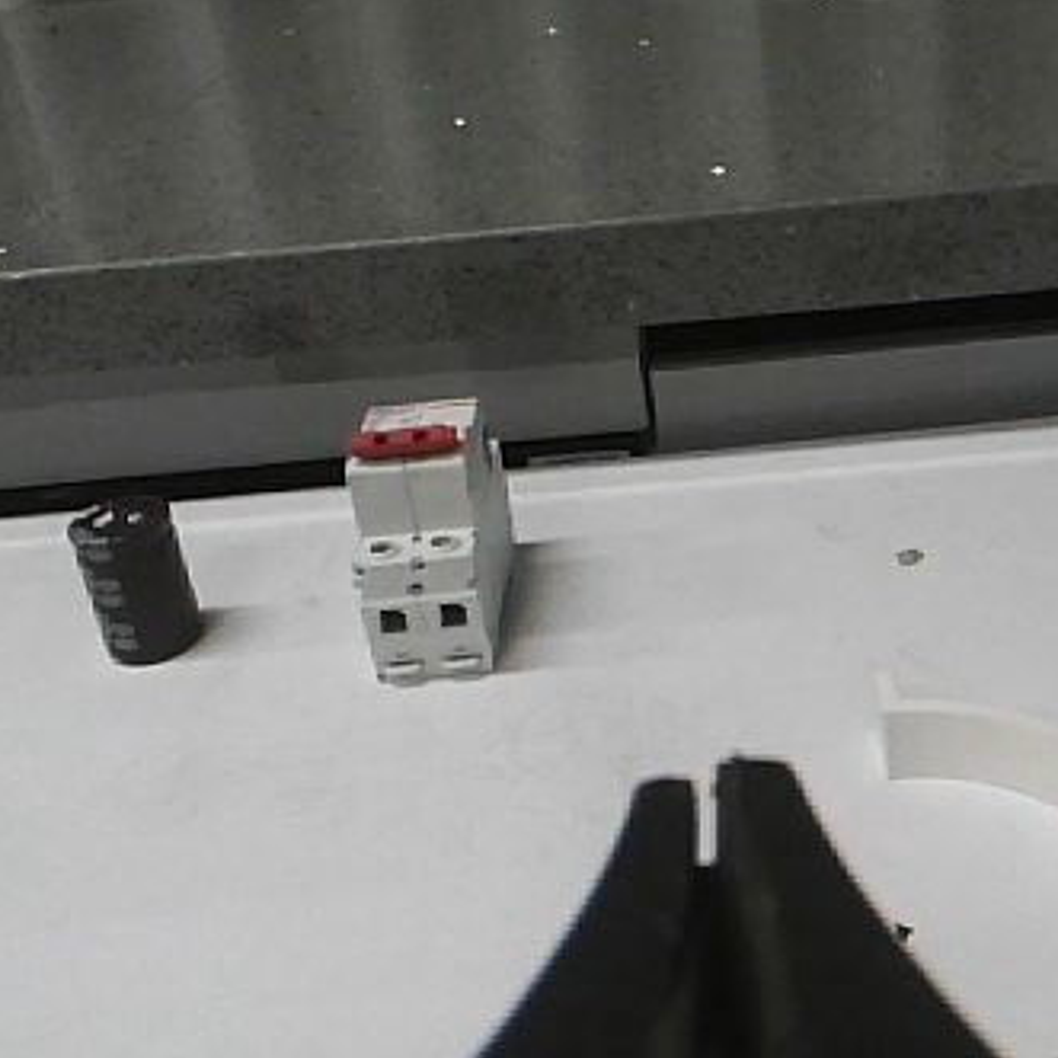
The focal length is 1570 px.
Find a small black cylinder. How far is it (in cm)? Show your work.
Pixel: (129, 560)
Edge pixels: (111, 499), (164, 660)
Apparent span = sqrt((164 - 111)^2 + (660 - 499)^2) = 169 px
Actual span: about 5.3 cm
Depth = focal length * actual span / apparent span = 1570 * 5.3 / 169 = 49.2 cm
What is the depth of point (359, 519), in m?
0.459
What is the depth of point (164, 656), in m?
0.494
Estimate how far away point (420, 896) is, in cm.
38.6
